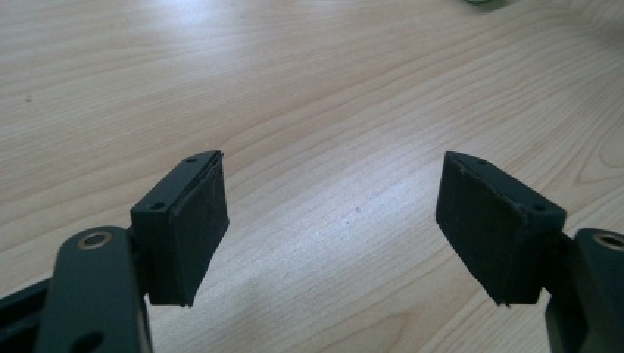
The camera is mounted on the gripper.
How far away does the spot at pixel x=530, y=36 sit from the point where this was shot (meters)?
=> 0.271 m.
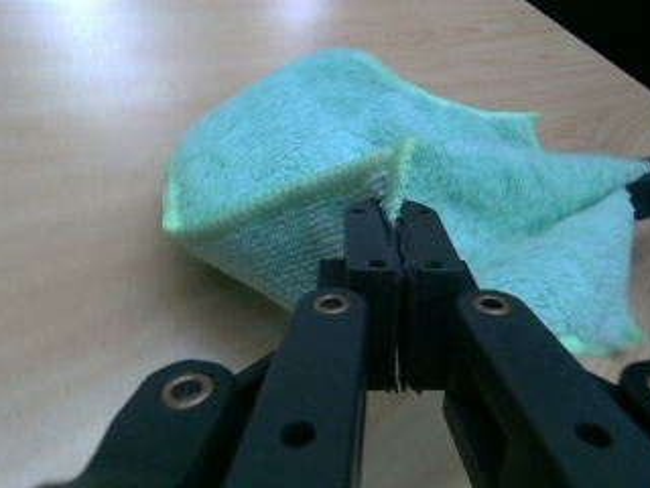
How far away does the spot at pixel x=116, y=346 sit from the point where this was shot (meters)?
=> 0.153 m.
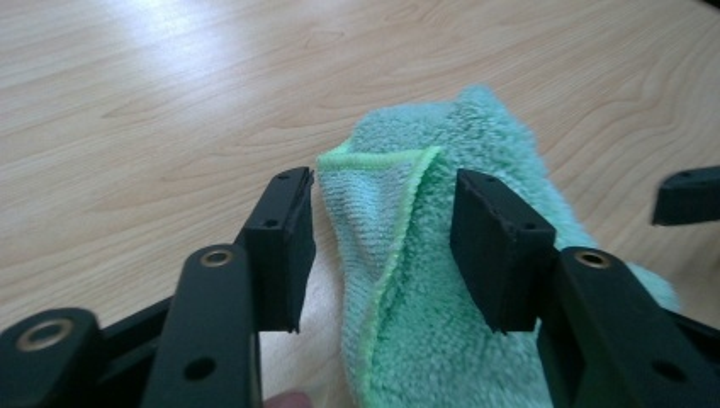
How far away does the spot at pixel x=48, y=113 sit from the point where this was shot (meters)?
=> 0.192 m.
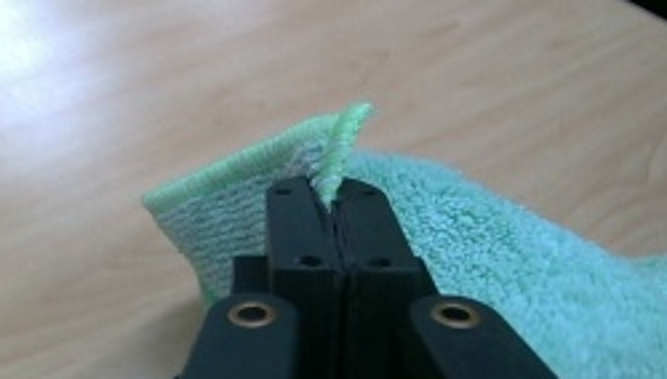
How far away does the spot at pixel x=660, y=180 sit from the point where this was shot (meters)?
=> 0.331 m.
